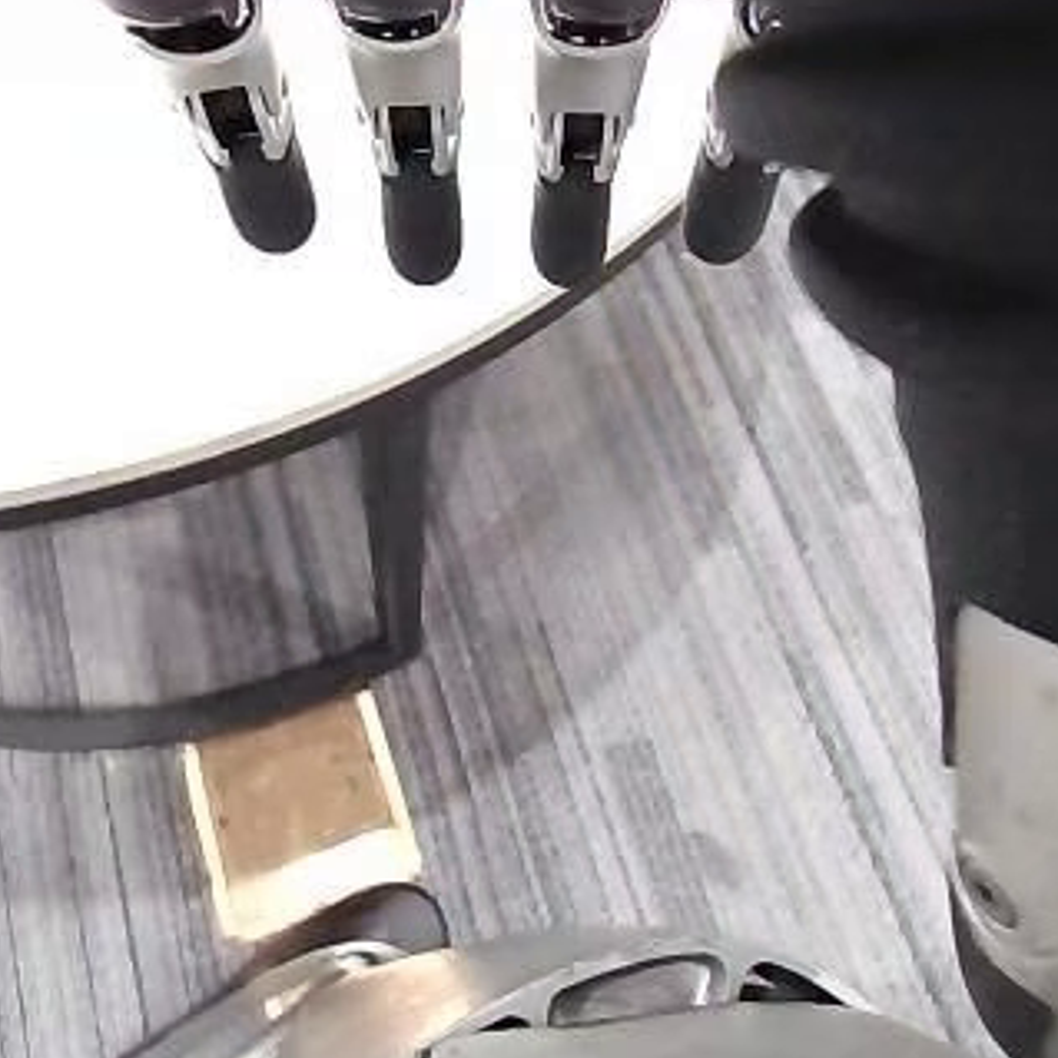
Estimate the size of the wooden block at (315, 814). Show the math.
True size ~ 11.1 cm
Endpoints: (203, 849), (400, 789)
Apparent size = sqrt((400 - 203)**2 + (849 - 789)**2) = 206 px
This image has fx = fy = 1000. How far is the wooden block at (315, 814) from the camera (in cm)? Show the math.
Distance from the camera = focal length * true size / apparent size = 1000 * 11.1 / 206 = 53.9 cm
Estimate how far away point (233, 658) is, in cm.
61.7
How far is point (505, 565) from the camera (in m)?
0.61
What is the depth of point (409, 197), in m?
0.17
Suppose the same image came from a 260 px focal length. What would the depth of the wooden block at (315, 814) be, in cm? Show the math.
Distance from the camera = focal length * true size / apparent size = 260 * 11.1 / 206 = 14.0 cm
